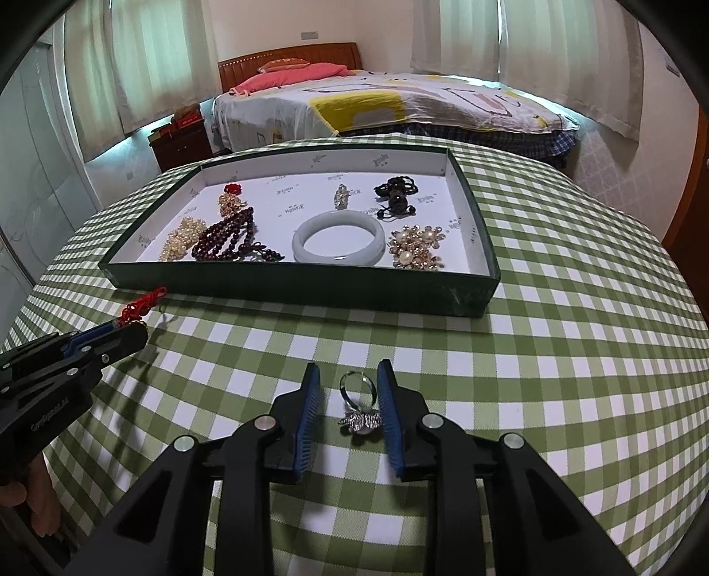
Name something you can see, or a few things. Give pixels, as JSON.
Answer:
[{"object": "silver ring", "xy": [360, 406]}]

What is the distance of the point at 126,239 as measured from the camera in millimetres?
214

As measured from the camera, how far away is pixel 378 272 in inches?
5.28

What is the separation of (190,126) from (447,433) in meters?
2.32

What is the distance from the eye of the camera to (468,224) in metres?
0.18

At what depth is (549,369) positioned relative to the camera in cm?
12.2

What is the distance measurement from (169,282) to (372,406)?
17.1 cm

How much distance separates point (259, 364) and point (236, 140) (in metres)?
1.47

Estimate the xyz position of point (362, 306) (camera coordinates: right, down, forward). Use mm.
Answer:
(9, 1, 161)

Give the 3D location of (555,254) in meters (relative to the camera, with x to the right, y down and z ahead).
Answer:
(0.183, -0.044, 0.184)

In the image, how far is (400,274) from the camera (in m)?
0.13

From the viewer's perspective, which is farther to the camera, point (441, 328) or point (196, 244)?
point (196, 244)

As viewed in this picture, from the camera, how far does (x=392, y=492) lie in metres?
0.10

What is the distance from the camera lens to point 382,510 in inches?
3.60

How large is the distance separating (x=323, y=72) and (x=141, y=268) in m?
2.25

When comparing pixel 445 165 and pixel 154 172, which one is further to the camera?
pixel 154 172

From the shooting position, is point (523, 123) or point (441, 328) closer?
point (441, 328)

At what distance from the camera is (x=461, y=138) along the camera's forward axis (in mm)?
618
